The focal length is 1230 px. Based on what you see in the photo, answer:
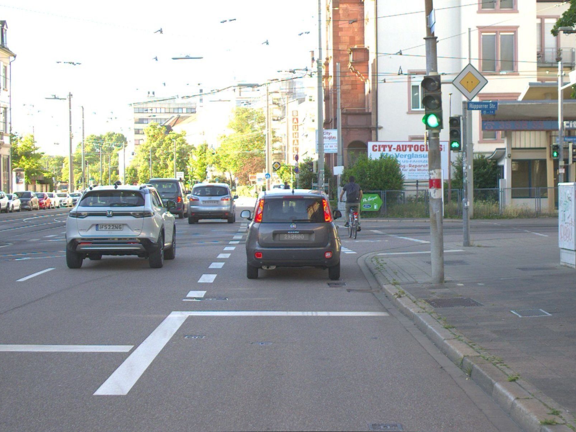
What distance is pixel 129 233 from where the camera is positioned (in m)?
22.0

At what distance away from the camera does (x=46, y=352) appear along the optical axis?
11815 mm

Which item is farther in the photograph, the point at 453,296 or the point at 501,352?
the point at 453,296

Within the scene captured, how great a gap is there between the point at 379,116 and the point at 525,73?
882 centimetres

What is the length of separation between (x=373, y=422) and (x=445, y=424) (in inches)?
19.2

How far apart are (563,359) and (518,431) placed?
2490 millimetres

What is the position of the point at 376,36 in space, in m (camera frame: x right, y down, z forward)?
(5.57, -11.20, 77.32)

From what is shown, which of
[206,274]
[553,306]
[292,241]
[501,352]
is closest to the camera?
[501,352]

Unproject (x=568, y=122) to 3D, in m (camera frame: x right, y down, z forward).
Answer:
(12.15, -4.03, 53.15)

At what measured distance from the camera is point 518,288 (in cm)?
1730

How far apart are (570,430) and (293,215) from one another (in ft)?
43.9

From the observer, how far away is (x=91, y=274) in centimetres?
2169

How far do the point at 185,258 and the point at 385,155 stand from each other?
40.4m

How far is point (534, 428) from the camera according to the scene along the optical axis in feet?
25.6

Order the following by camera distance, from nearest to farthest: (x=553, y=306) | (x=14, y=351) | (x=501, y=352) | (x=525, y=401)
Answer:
(x=525, y=401)
(x=501, y=352)
(x=14, y=351)
(x=553, y=306)

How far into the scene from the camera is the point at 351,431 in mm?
8039

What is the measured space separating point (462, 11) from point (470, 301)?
57989 mm

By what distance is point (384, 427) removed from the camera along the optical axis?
8092 mm

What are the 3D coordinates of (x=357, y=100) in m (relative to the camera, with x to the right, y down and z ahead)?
(4.39, -7.21, 77.72)

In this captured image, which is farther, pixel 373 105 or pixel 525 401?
pixel 373 105

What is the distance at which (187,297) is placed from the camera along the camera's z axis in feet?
58.6

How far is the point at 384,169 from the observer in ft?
183

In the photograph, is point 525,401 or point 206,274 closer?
point 525,401
